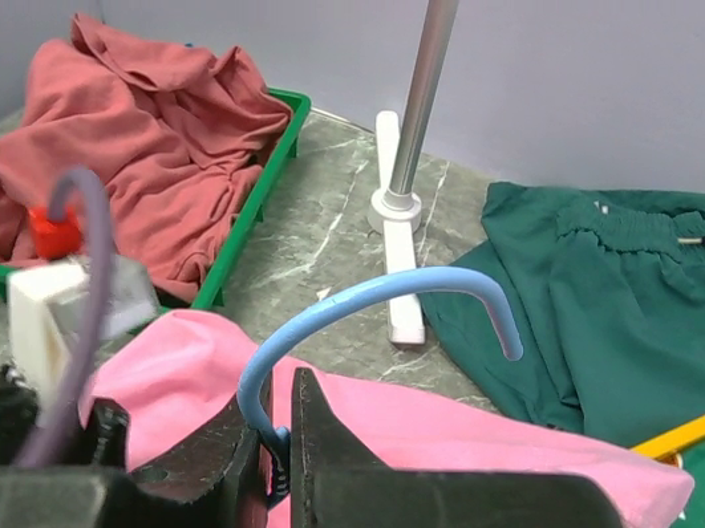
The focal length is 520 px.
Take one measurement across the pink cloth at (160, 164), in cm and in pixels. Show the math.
Actual size ≈ 22.6 cm
Edges: (12, 132), (253, 184)
Apparent size = sqrt((253 - 12)^2 + (184 - 132)^2) = 247 px
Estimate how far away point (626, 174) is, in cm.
58.9
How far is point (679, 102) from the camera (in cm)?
51.9
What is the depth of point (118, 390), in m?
0.375
